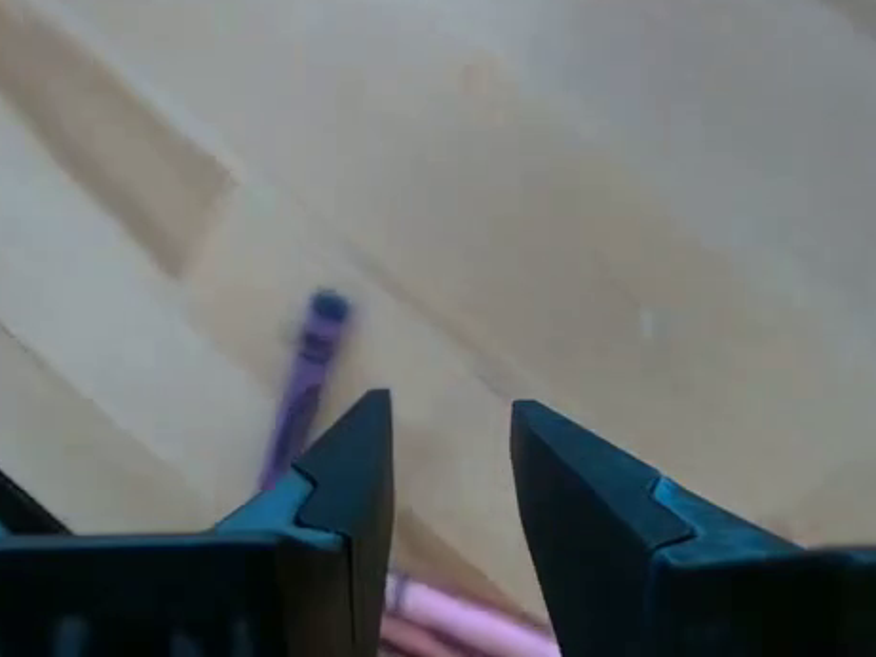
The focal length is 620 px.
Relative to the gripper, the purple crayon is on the left.
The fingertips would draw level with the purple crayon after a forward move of three centimetres.
